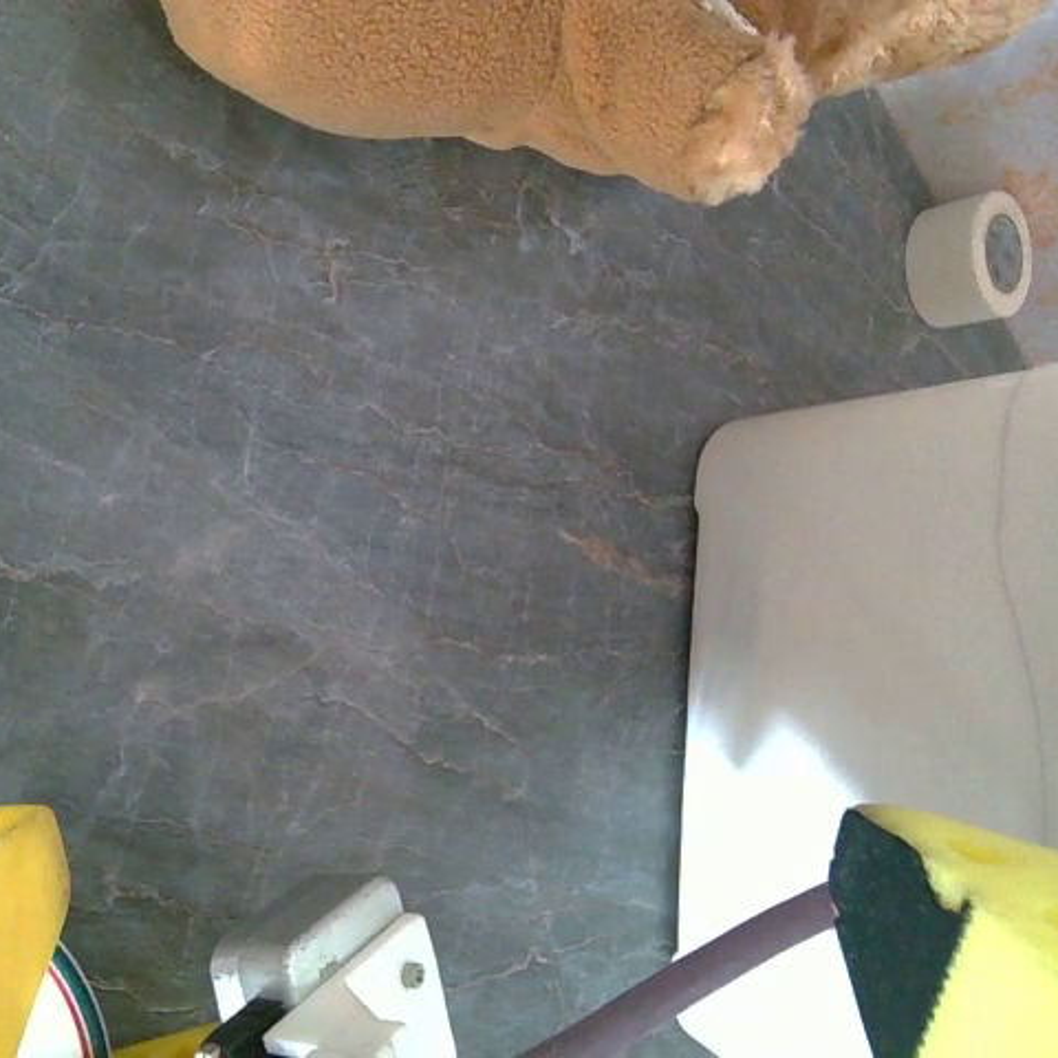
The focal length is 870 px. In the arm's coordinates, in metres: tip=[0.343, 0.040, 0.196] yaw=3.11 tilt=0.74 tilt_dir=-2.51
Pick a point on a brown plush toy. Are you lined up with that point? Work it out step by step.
Brown plush toy: pixel (684, 98)
Going straight down, the gripper lands at: (65, 648)
Gap right in the image ≈ 0.124 m
Gap up in the image ≈ 0.140 m
Image right, in the arm's axes = (cos(yaw), sin(yaw)) = (cos(3.11), sin(3.11)) = (-1.000, 0.032)
Image up, in the arm's axes = (-sin(yaw), cos(yaw)) = (-0.032, -1.000)
Move = gap right · image right + gap up · image up = 0.124 · (-1.000, 0.032) + 0.140 · (-0.032, -1.000) = (-0.128, -0.136) m
Goal = tip + move = (0.343, 0.040) + (-0.128, -0.136) = (0.215, -0.096) m
Distance to move = √((-0.128)² + (-0.136)²) = 0.187 m
Lined up (within 0.02 m)? 0.187 ≥ 0.02, so no
